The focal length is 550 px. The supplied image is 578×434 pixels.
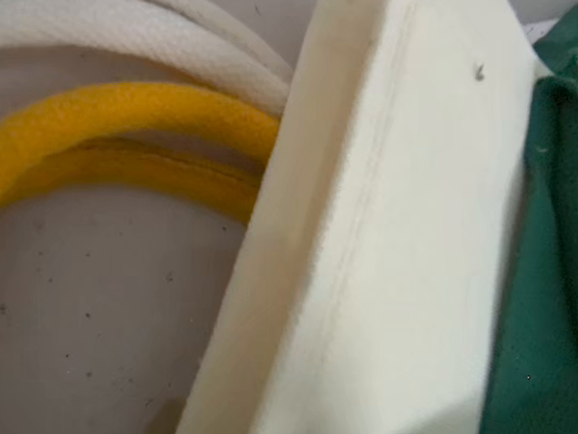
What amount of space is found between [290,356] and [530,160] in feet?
0.304

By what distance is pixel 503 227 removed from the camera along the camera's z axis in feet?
0.471

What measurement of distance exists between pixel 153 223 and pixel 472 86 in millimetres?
88

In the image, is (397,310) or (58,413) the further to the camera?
(58,413)

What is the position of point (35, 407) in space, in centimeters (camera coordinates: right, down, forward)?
(-6.5, 4.6, 13.4)

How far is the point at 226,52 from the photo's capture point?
5.48 inches

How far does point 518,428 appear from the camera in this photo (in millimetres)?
131

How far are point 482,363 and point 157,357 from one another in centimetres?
8.6

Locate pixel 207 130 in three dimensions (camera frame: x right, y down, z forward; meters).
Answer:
(-0.020, -0.020, 0.133)

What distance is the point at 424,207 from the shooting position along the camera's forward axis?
0.122 meters

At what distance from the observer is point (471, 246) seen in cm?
13.4

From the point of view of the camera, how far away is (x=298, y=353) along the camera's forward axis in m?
0.097

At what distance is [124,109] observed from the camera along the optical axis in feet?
0.385

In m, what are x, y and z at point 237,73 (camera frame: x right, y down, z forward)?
(-0.014, -0.034, 0.141)

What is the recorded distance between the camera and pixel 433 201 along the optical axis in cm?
12.4

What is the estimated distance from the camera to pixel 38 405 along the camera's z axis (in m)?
0.134

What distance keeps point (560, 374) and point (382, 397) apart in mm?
56

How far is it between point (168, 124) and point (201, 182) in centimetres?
2.7

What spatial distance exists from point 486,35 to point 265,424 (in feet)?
0.334
